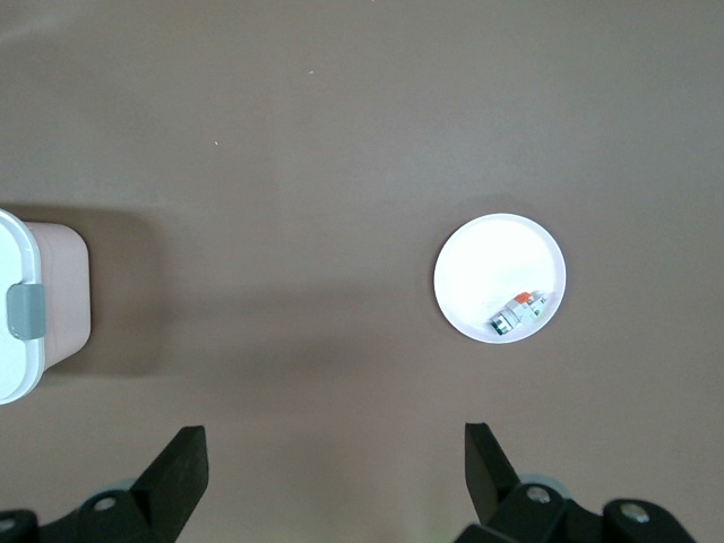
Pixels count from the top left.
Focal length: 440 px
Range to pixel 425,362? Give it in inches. 25.7 in from the camera.
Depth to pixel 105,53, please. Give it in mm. Pixel 105,53 sits about 615 mm away.
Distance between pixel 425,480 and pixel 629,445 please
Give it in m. Estimated: 0.312 m.
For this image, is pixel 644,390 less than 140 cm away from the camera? yes
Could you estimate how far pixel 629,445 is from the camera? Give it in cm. About 65.5 cm.
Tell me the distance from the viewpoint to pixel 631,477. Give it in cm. The camera is 66.2 cm from pixel 631,477.
